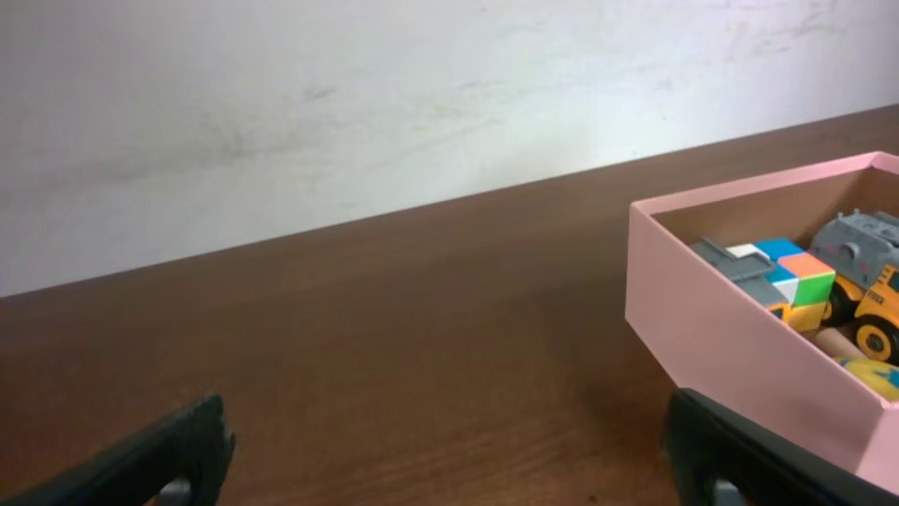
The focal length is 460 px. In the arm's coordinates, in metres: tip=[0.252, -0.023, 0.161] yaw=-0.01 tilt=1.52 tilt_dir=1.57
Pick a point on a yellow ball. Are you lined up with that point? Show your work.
Yellow ball: at (878, 374)
Where the gripper would land if it went straight down: below the image
Error right in the image: about 0.190 m
Error up in the image: about 0.094 m
Image right, in the arm's axes = (cos(yaw), sin(yaw)) = (cos(-0.01), sin(-0.01)) = (1.000, -0.010)
Image up, in the arm's axes = (-sin(yaw), cos(yaw)) = (0.010, 1.000)
Move = error right * image right + error up * image up = 0.190 * (1.000, -0.010) + 0.094 * (0.010, 1.000) = (0.191, 0.092) m
Goal = tip + move = (0.252, -0.023) + (0.191, 0.092) = (0.443, 0.069) m
Distance to move = sqrt(0.191^2 + 0.092^2) = 0.212 m
Lined up (within 0.02 m)? 0.212 >= 0.02, so no
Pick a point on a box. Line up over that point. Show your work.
Box: at (728, 352)
Where the gripper would land if it went straight down: below the image
Error right in the image: about 0.132 m
Error up in the image: about 0.117 m
Image right, in the arm's axes = (cos(yaw), sin(yaw)) = (cos(-0.01), sin(-0.01)) = (1.000, -0.010)
Image up, in the arm's axes = (-sin(yaw), cos(yaw)) = (0.010, 1.000)
Move = error right * image right + error up * image up = 0.132 * (1.000, -0.010) + 0.117 * (0.010, 1.000) = (0.133, 0.116) m
Goal = tip + move = (0.252, -0.023) + (0.133, 0.116) = (0.385, 0.093) m
Distance to move = sqrt(0.133^2 + 0.116^2) = 0.176 m
Lined up before the move (within 0.02 m)? 0.176 >= 0.02, so no
